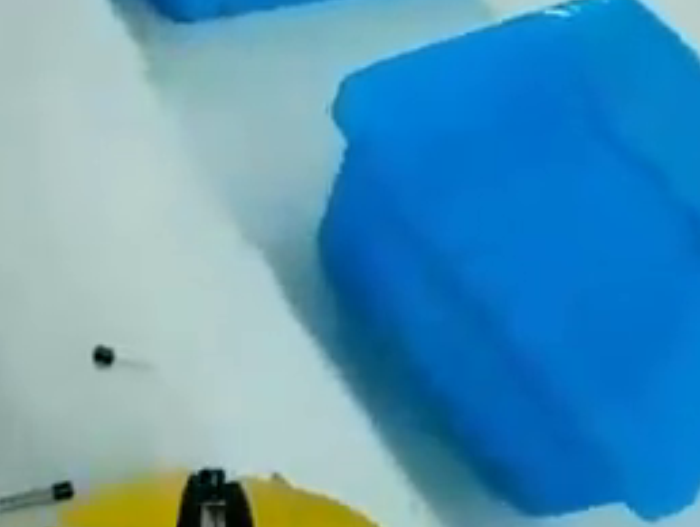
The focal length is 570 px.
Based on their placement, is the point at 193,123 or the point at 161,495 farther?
the point at 193,123

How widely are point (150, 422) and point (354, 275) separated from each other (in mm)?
66

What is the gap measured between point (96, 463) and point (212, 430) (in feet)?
0.10

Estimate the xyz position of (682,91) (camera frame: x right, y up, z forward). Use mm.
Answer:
(138, 63, 196)

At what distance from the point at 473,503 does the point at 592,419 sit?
0.163ft

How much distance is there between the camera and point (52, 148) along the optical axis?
0.16m

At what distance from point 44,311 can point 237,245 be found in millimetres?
56

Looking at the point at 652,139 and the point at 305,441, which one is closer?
the point at 305,441

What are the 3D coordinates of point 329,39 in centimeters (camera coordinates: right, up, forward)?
(-0.6, 8.8, 21.5)

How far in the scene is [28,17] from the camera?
0.597 feet

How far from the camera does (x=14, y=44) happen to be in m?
0.17

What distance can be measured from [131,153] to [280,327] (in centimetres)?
7.1

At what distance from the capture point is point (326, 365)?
0.15 meters

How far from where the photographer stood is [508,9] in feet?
0.87

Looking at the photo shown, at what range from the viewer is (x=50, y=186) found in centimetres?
15.1

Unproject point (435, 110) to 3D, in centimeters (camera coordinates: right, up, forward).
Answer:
(2.4, 4.0, 14.9)

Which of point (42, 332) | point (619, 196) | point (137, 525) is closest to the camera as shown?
point (137, 525)

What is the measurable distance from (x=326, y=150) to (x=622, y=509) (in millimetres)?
151

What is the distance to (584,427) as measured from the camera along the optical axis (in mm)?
108

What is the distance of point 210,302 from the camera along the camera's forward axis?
0.15 metres

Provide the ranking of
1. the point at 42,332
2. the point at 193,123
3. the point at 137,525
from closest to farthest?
the point at 137,525
the point at 42,332
the point at 193,123

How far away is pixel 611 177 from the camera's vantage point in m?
0.21
